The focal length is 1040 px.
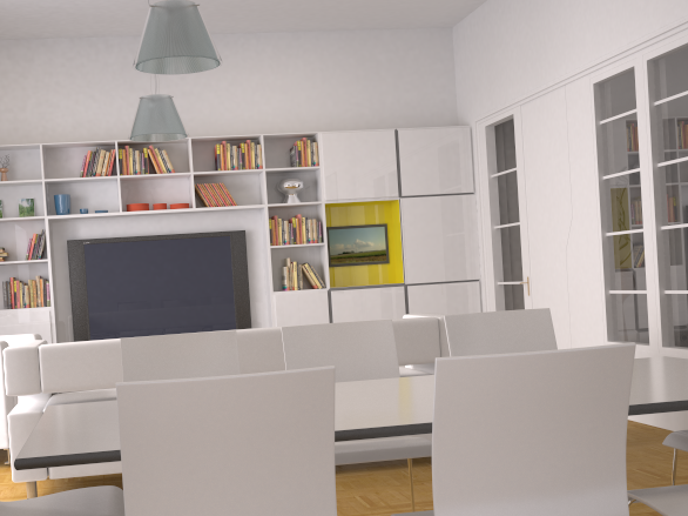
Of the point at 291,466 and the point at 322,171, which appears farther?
the point at 322,171

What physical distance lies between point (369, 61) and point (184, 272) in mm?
2747

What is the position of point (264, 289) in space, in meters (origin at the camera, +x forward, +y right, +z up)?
(9.93, -0.76, -0.30)

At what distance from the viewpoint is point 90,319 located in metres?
9.49

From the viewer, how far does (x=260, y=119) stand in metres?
10.1

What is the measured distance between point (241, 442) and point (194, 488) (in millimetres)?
146

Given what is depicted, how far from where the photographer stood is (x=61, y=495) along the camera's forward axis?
3285mm

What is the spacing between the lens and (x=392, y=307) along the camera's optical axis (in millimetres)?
9876

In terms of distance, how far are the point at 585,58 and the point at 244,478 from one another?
20.0 ft

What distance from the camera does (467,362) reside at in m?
2.31

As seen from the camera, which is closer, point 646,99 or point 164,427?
point 164,427

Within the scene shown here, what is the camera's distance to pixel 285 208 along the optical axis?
9996 millimetres

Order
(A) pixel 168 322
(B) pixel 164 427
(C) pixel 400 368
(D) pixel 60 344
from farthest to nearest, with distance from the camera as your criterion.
(A) pixel 168 322, (C) pixel 400 368, (D) pixel 60 344, (B) pixel 164 427

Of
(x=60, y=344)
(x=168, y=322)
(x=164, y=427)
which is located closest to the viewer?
(x=164, y=427)

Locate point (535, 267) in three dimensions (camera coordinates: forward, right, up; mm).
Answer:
(8763, 1589, -82)

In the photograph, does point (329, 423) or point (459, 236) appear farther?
point (459, 236)

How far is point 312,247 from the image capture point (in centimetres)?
1003

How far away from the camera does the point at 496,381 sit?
7.63 ft

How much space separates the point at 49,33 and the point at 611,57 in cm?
505

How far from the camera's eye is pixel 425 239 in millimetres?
9969

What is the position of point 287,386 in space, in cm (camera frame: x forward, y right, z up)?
(222, -12, -27)

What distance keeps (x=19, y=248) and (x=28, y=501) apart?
6.53m

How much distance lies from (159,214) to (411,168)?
2417 millimetres
